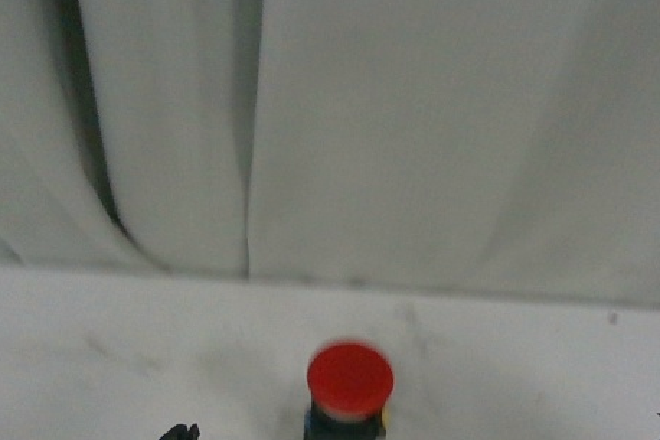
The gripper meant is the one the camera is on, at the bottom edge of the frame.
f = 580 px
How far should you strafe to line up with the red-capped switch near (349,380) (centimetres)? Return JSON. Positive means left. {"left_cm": 1.4}
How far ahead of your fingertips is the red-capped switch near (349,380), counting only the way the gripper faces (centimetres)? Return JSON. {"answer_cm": 12.3}
